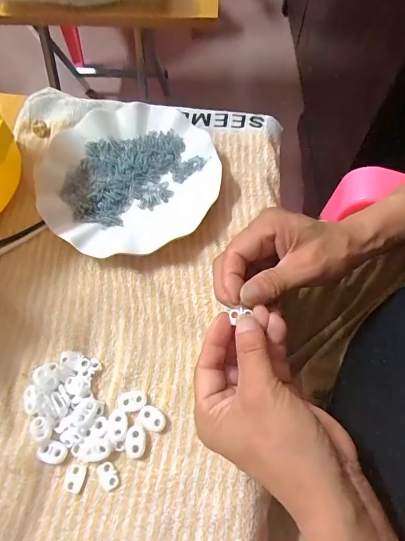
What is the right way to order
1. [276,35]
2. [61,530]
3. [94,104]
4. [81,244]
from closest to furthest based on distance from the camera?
[61,530] → [81,244] → [94,104] → [276,35]

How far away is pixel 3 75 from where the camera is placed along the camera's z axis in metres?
1.178

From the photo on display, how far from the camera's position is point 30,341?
1.018 feet

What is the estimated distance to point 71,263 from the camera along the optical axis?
1.117ft

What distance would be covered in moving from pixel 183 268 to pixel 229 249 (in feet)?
0.236

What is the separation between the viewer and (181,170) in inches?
14.86

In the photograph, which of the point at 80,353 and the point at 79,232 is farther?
the point at 79,232

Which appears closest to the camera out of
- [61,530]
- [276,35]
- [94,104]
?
[61,530]

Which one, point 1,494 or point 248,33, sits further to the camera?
point 248,33

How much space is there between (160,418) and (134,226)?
179mm

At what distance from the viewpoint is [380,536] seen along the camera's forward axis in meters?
0.199

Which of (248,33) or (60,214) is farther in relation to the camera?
(248,33)

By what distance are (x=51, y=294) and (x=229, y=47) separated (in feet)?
3.434

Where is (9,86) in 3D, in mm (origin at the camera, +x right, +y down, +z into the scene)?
(-658, -629, 1205)

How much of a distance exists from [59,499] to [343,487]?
0.203 metres

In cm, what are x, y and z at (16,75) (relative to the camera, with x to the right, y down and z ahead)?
(-62.8, -65.5, 118.8)

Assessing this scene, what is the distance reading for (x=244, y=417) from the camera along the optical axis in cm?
21.9

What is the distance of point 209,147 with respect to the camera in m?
0.371

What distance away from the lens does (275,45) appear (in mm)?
1074

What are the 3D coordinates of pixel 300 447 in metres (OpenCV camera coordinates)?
(0.056, 0.101, 0.201)

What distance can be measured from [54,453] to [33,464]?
0.021m

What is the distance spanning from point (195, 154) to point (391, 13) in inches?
16.12

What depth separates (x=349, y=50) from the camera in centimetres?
56.6
